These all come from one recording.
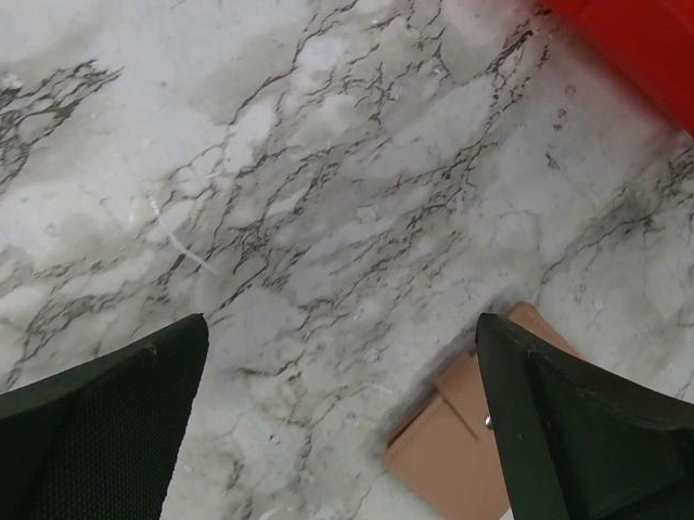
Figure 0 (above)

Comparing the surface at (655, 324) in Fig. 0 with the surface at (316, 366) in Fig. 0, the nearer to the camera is the surface at (316, 366) in Fig. 0.
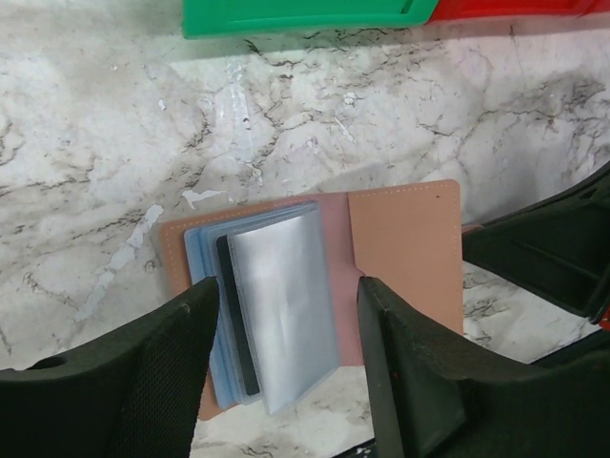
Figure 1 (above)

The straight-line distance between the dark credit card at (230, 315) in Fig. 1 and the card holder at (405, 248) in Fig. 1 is 3.9 inches.
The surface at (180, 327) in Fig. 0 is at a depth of 5.1 inches.
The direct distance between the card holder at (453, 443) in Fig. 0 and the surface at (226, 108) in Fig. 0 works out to 7.2 inches.
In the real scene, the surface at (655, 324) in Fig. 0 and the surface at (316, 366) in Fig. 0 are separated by 7.8 inches, point to point.
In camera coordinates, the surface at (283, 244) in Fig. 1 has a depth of 7.8 inches.
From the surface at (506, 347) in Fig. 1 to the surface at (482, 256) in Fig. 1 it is 4.2 inches.
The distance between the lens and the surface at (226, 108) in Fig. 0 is 7.8 inches.
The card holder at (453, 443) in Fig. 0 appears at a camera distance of 8.7 inches.
